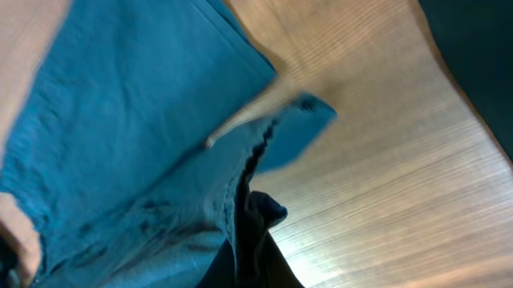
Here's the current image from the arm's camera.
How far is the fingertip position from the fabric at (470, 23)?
0.234 m

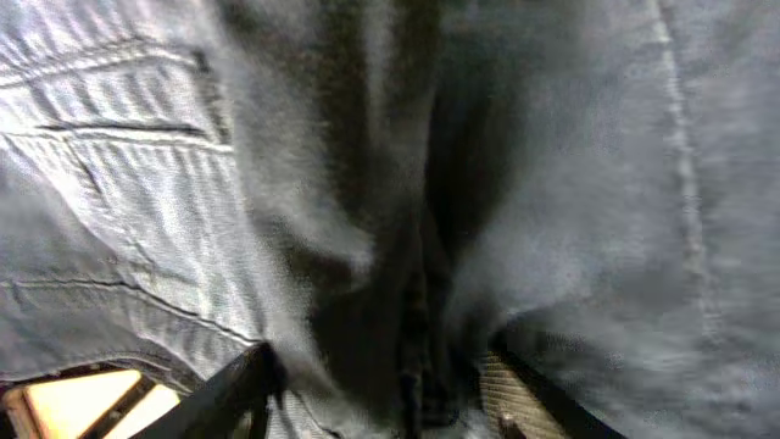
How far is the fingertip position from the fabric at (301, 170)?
0.052 m

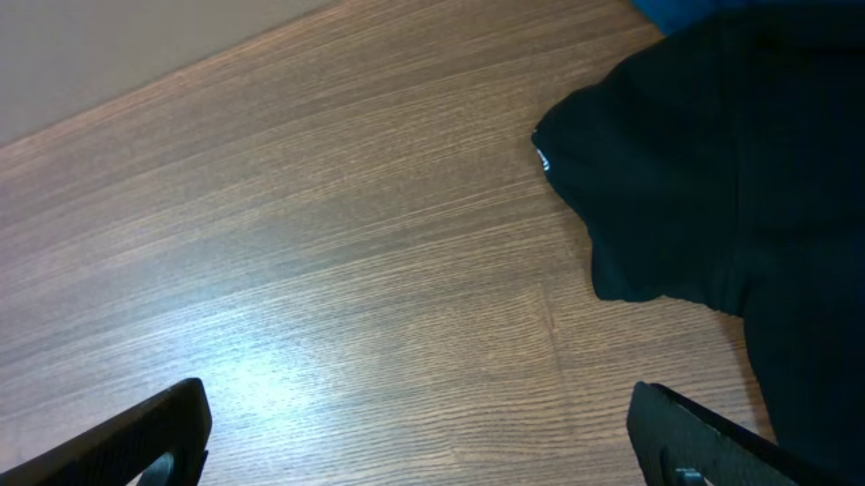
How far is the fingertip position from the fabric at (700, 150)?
0.246 m

